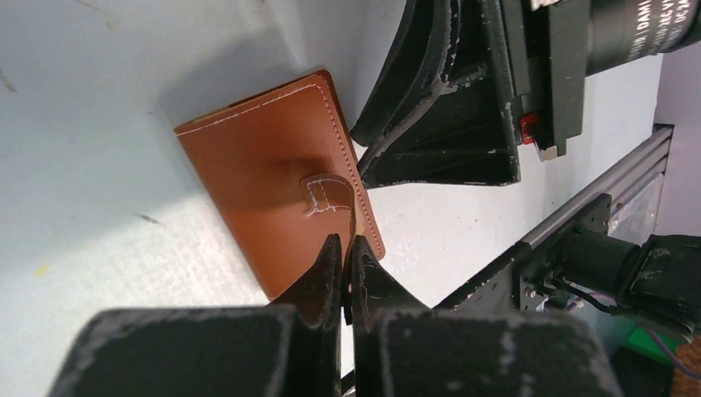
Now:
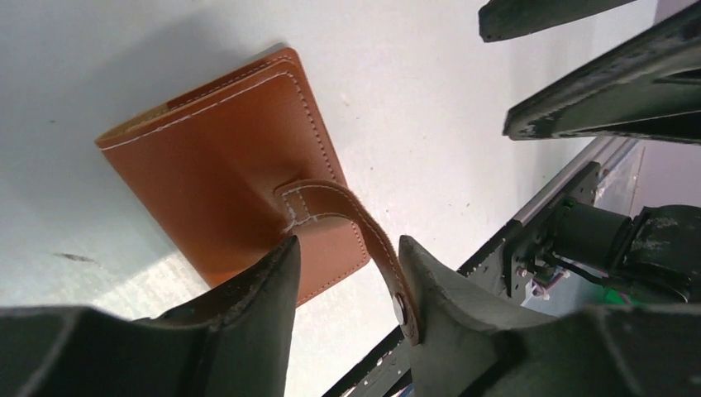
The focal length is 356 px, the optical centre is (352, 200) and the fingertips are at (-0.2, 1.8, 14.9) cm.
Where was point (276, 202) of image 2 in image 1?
[301, 190]
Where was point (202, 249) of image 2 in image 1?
[242, 224]
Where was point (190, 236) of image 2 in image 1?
[233, 211]
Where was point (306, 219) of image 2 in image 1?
[326, 208]
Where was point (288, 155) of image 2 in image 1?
[313, 152]
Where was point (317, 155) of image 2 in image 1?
[338, 154]
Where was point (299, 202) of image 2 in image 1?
[321, 192]
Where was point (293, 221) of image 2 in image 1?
[314, 208]
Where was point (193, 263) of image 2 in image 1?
[235, 237]
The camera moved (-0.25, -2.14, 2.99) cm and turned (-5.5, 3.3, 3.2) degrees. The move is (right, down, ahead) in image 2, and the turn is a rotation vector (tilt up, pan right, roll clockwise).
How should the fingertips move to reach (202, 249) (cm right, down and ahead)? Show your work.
Same point in image 1: (242, 224)
Lens distortion: small
Without the rotation = (242, 224) rotated by (5.5, -3.3, -3.2) degrees = (220, 197)
Parallax in y = 197 - 249 = -52 px
Pixels from centre = 197 - 200 = -3 px
Depth = (focal length * move down - pixels from centre * move ahead) / parallax = (356 * (-2.14) - (-3) * 2.99) / (-52) = (-761.84 - (-8.97)) / (-52) = -752.87 / (-52) = 14.5 cm
Right of the camera = (x - centre x) * depth / focal length = (202 - 352) * 14.5 / 356 = -6.1 cm
Down from the camera = (y - centre y) * depth / focal length = (249 - 200) * 14.5 / 356 = 2.0 cm
Offset = (right, down, depth) - fingertips = (-6.1, 2.0, 14.5) - (-0.2, 1.8, 14.9) = (-5.9, 0.2, -0.4) cm
If I closed now, would that point be between the fingertips? no
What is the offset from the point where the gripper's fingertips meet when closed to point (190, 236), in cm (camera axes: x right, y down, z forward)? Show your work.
Same point in image 1: (233, 211)
Lens distortion: small
Without the rotation = (233, 211) rotated by (5.5, -3.3, -3.2) degrees = (209, 184)
Parallax in y = 184 - 236 = -52 px
Pixels from centre = 184 - 200 = -16 px
Depth = (focal length * move down - pixels from centre * move ahead) / parallax = (356 * (-2.14) - (-16) * 2.99) / (-52) = (-761.84 - (-47.84)) / (-52) = -714 / (-52) = 13.7 cm
Right of the camera = (x - centre x) * depth / focal length = (190 - 352) * 13.7 / 356 = -6.2 cm
Down from the camera = (y - centre y) * depth / focal length = (236 - 200) * 13.7 / 356 = 1.4 cm
Offset = (right, down, depth) - fingertips = (-6.2, 1.4, 13.7) - (-0.2, 1.8, 14.9) = (-6.0, -0.4, -1.2) cm
If I closed now, would that point be between the fingertips? no
